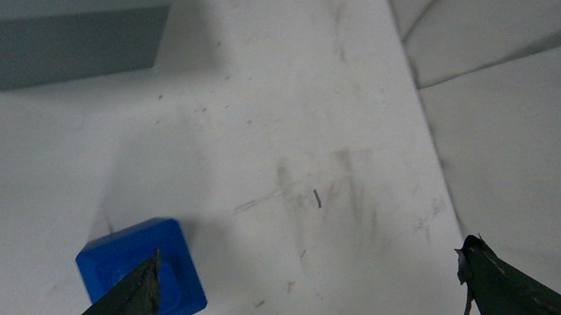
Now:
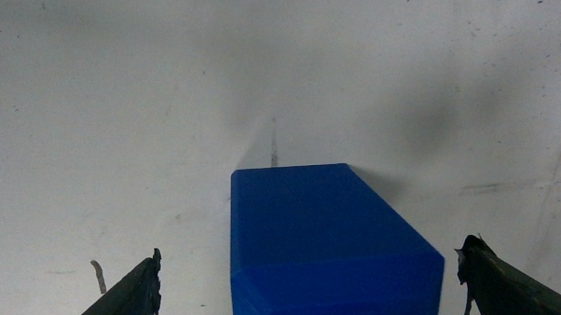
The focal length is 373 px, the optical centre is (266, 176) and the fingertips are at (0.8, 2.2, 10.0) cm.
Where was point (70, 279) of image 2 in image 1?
out of view
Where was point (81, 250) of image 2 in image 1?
out of view
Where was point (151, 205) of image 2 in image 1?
[33, 284]
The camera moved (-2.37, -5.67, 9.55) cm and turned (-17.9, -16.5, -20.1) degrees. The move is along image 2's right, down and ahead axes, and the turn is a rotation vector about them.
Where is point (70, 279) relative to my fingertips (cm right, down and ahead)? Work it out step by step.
In image 1: out of view, so can't triangulate
Depth ≈ 14.7 cm
Right of the camera = (x − centre x) × depth / focal length = (70 − 266) × 14.7 / 373 = -7.7 cm
Down from the camera = (y − centre y) × depth / focal length = (279 − 176) × 14.7 / 373 = 4.1 cm
From the fingertips = (right, down, depth) − fingertips = (-7.7, 4.1, 14.7) − (0.8, 2.2, 10.0) = (-8.5, 1.9, 4.7) cm
If I closed now, would that point be between the fingertips? no
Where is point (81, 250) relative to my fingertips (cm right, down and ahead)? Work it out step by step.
In image 1: out of view, so can't triangulate
Depth ≈ 14.4 cm
Right of the camera = (x − centre x) × depth / focal length = (81 − 266) × 14.4 / 373 = -7.1 cm
Down from the camera = (y − centre y) × depth / focal length = (250 − 176) × 14.4 / 373 = 2.9 cm
From the fingertips = (right, down, depth) − fingertips = (-7.1, 2.9, 14.4) − (0.8, 2.2, 10.0) = (-7.9, 0.7, 4.4) cm
If I closed now, would that point be between the fingertips? no
